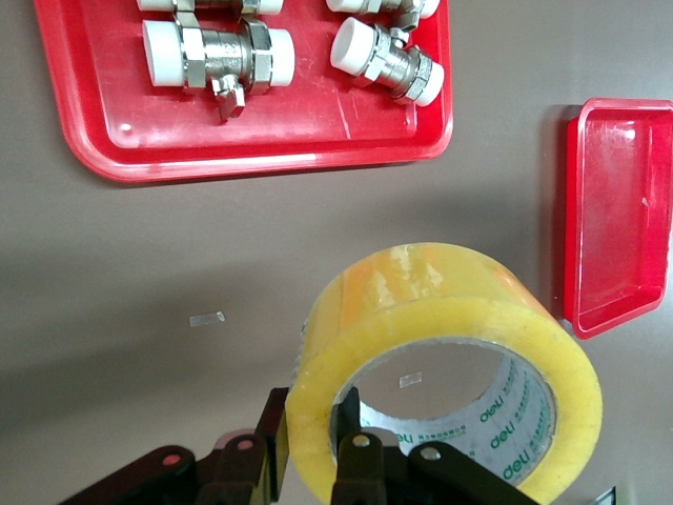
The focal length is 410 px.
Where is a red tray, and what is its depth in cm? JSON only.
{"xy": [620, 139], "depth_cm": 60.3}
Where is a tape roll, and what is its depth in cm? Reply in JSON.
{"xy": [531, 428], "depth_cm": 15.6}
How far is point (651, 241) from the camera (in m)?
0.68
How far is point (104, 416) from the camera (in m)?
0.32
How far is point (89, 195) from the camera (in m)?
0.29
